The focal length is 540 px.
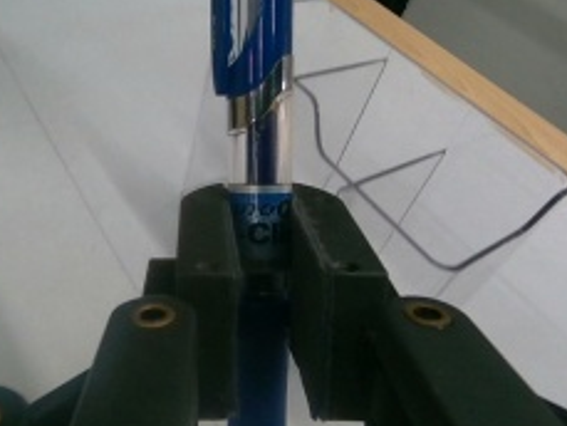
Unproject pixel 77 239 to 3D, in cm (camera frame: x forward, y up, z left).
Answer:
(23.5, -1.2, 9.3)

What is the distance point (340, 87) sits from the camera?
0.716 ft

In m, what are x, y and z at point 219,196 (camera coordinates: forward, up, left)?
(0.100, 0.003, 0.012)

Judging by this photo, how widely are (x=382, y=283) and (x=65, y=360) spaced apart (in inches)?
6.23

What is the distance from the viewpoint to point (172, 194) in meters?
0.270

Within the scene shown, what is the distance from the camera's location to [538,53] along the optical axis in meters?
1.605

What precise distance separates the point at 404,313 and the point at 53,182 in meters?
0.222

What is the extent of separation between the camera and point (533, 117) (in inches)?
18.97

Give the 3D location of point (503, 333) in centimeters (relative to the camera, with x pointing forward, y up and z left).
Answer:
(27.2, -5.7, -10.3)

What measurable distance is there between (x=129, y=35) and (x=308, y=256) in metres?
0.324

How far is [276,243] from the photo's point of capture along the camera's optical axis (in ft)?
0.320

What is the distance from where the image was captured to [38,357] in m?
0.192

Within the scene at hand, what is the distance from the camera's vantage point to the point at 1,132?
264 millimetres

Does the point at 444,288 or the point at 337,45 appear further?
the point at 337,45

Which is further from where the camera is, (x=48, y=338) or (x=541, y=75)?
(x=541, y=75)

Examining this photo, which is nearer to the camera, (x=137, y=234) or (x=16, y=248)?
(x=16, y=248)

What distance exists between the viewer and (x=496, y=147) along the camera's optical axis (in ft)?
0.670

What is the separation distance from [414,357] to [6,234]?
8.28 inches

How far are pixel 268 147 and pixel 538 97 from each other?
1744 mm

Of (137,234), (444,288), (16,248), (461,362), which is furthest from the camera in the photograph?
(137,234)

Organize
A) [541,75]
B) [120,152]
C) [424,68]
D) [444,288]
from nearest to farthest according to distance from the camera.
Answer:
1. [444,288]
2. [120,152]
3. [424,68]
4. [541,75]

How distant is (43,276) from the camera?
0.216 m
